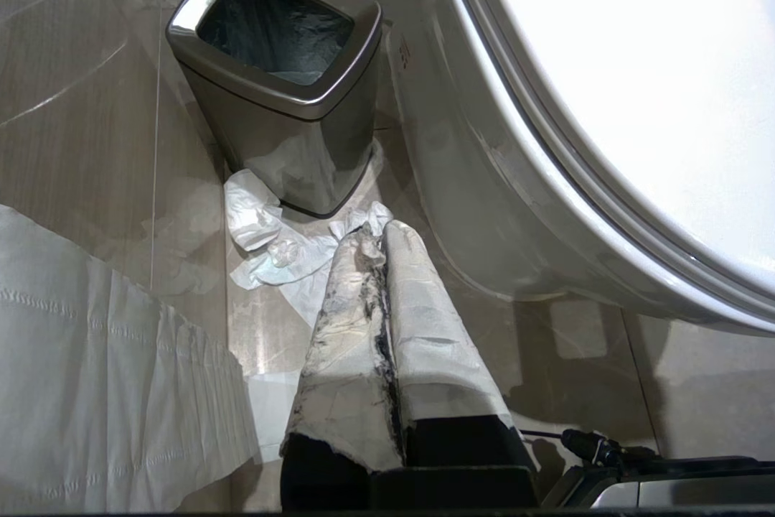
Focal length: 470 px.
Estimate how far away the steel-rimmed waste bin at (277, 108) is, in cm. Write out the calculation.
True span ≈ 22.5 cm
Edges: (201, 108), (374, 108)
Span in pixels = 374 - 201 = 173 px
Distance = focal length · true span / span in pixels = 470 · 22.5 / 173 = 61.1 cm
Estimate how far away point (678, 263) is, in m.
0.289
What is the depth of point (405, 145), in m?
0.811
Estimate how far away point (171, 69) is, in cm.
57.2
